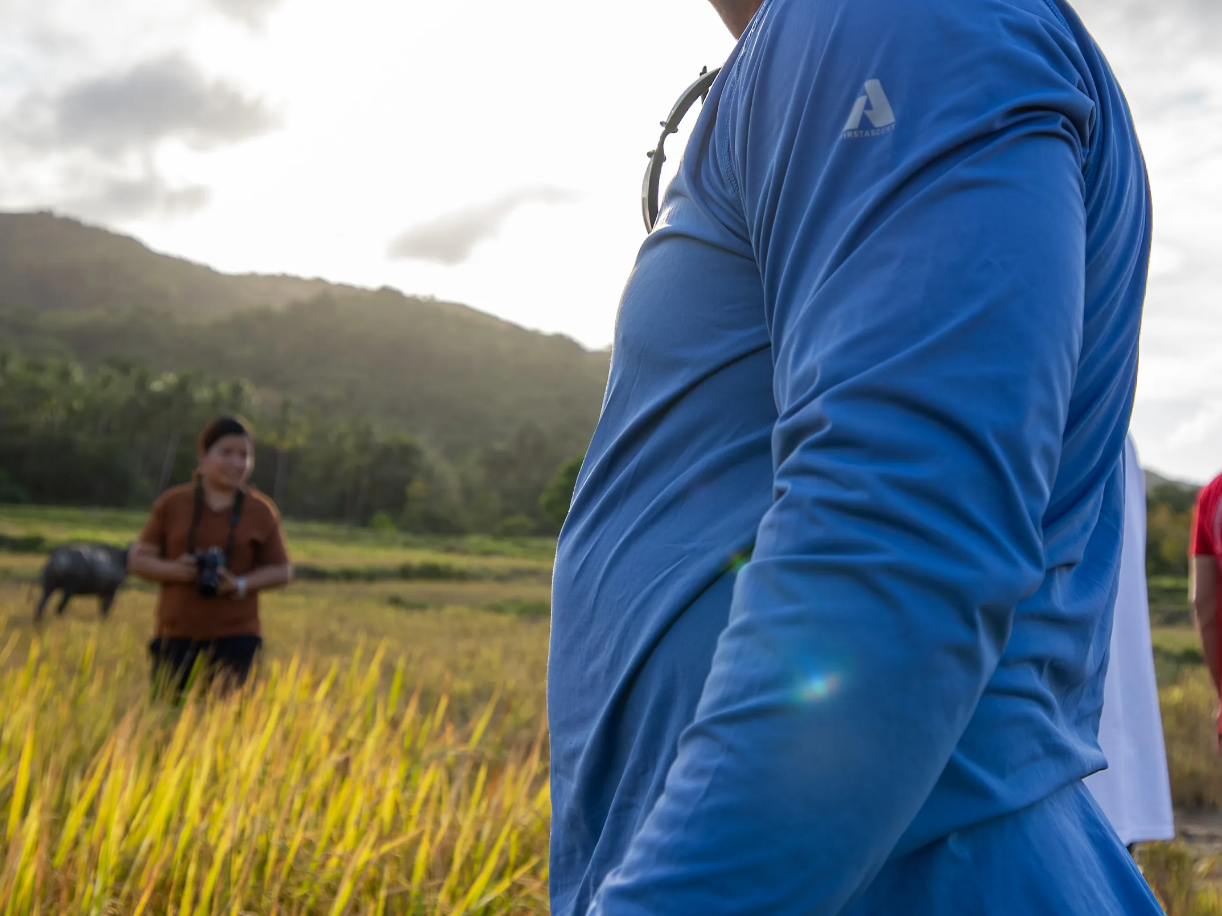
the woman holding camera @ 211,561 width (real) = 50 cm.
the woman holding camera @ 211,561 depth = 480 cm.
